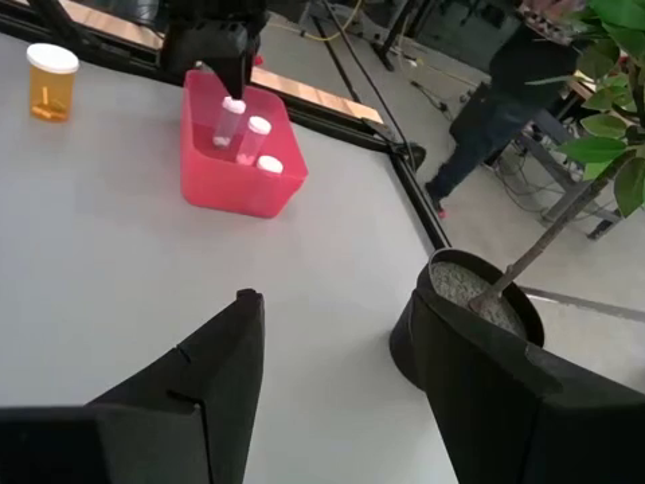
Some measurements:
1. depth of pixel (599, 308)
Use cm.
About 245.5 cm.
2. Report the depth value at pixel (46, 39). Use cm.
About 52.9 cm.
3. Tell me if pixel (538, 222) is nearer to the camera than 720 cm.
Yes.
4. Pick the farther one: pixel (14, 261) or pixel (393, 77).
Pixel (393, 77).
